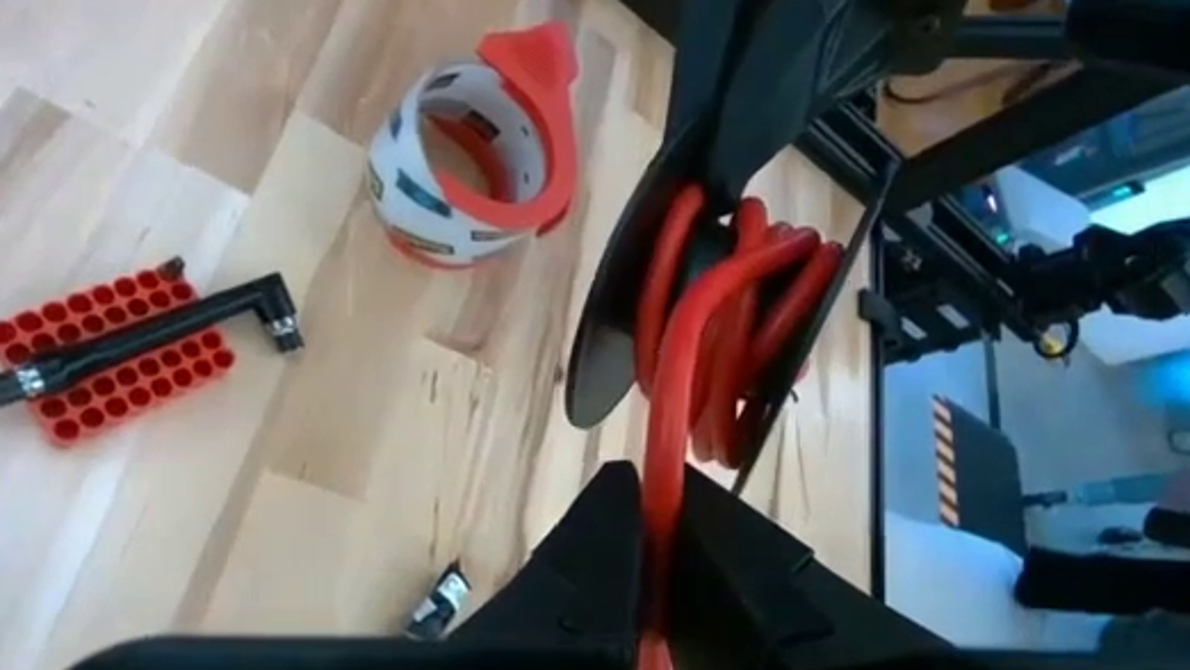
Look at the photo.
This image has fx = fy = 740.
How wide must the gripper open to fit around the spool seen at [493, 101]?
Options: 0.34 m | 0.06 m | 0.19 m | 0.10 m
0.10 m
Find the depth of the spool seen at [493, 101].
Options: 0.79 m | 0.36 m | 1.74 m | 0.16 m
0.36 m
